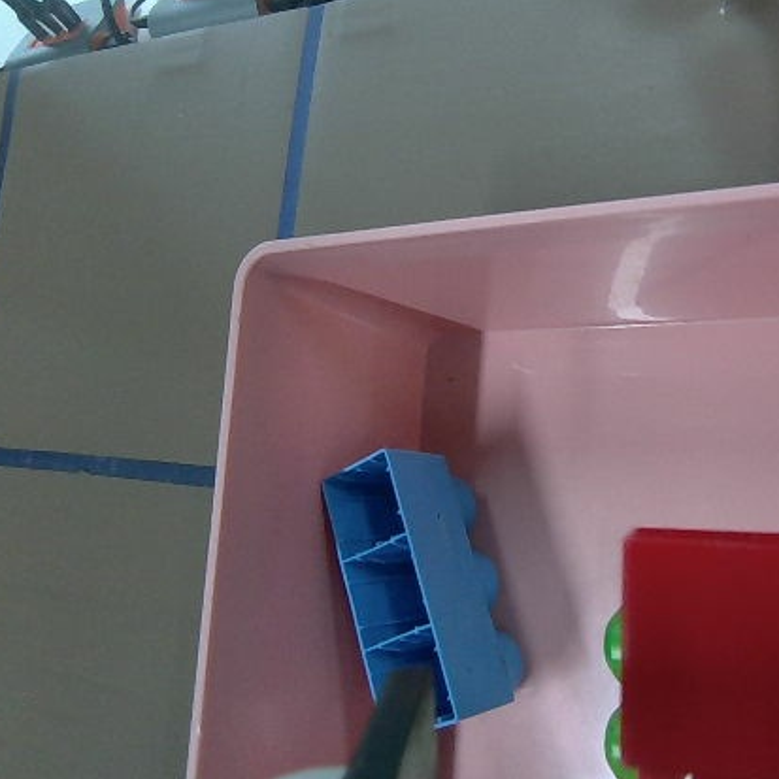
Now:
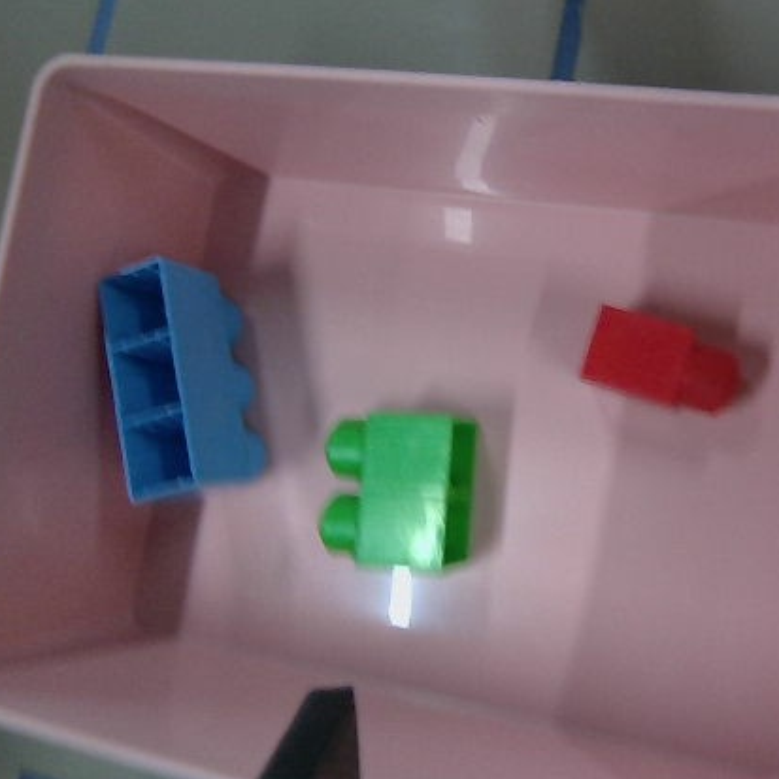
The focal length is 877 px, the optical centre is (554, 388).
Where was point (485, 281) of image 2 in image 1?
[755, 418]
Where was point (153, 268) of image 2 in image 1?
[378, 460]
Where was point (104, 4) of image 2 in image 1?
[289, 182]
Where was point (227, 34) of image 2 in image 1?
[417, 189]
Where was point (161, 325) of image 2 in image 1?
[395, 525]
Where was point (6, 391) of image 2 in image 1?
[238, 630]
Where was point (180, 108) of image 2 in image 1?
[389, 279]
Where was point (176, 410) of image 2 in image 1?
[423, 625]
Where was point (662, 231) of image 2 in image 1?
out of view
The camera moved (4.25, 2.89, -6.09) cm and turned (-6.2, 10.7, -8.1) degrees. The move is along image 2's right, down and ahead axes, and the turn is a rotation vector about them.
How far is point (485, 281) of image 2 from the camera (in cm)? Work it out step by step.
Same point in image 1: (755, 418)
Lens distortion: small
Corrected for the turn = (755, 418) rotated by (6.2, -10.7, 8.1) degrees = (589, 339)
Parallax in x = 589 − 485 = 104 px
Pixels from centre = 589 − 554 = 35 px
Depth = (focal length × move right − pixels from centre × move ahead) / parallax = (877 × 4.25 − 35 × (-6.09)) / 104 = (3727.25 − (-213.15)) / 104 = 3940.4 / 104 = 37.9 cm
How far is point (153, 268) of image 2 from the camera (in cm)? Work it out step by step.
Same point in image 1: (378, 460)
Lens distortion: small
Corrected for the turn = (378, 460) rotated by (6.2, -10.7, 8.1) degrees = (197, 327)
Parallax in y = 327 − 268 = 59 px
Pixels from centre = 327 − 388 = -61 px
Depth = (focal length × move down − pixels from centre × move ahead) / parallax = (877 × 2.89 − (-61) × (-6.09)) / 59 = (2534.53 − 371.49) / 59 = 2163.04 / 59 = 36.7 cm
